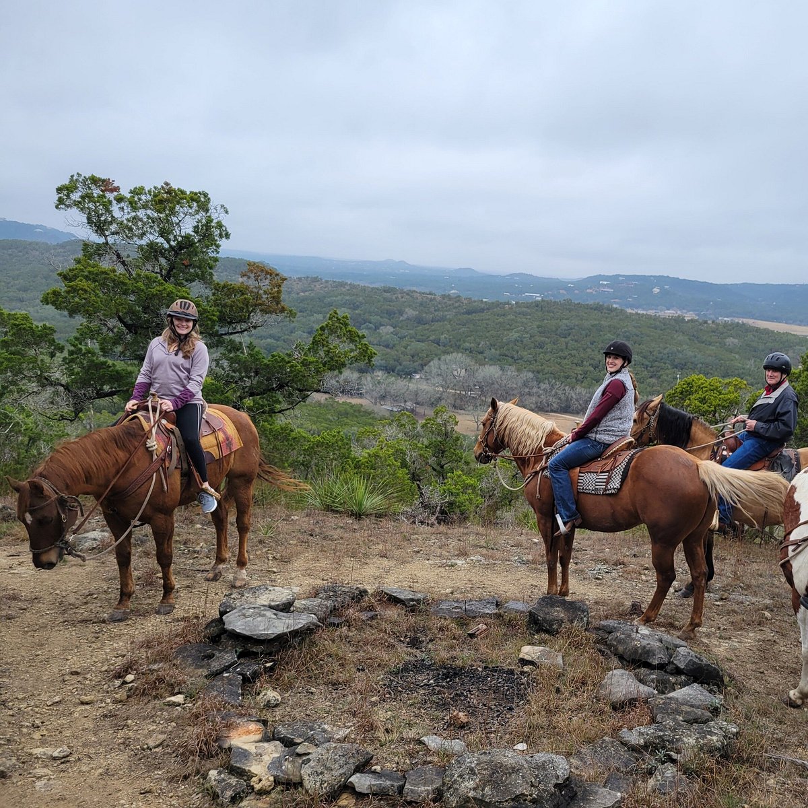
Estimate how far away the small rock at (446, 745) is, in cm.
338.1
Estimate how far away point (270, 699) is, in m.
3.959
